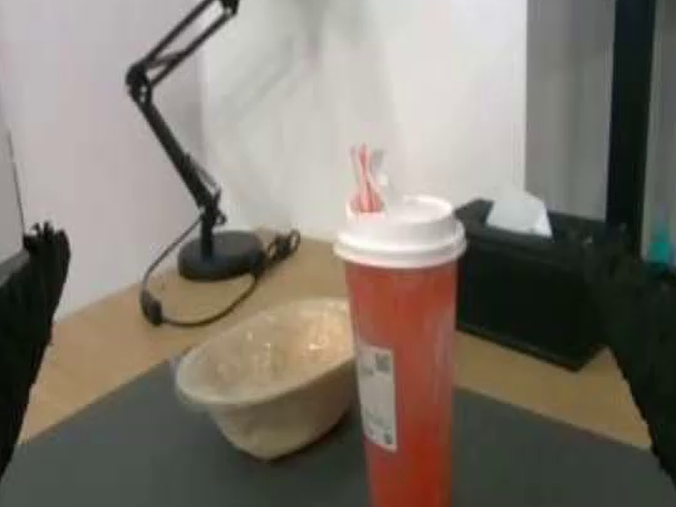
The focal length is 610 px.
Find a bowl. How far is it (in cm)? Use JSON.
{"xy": [259, 412], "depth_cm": 52.3}
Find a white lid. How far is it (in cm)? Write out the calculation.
Position in the image: (415, 232)
Opposite edges: (339, 232), (464, 232)
Apparent size = 464 - 339 = 125 px
Actual size ≈ 8.2 cm
Distance from the camera = focal length * actual size / apparent size = 610 * 8.2 / 125 = 40.0 cm
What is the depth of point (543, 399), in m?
0.60
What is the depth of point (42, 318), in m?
0.10
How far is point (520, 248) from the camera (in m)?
0.67
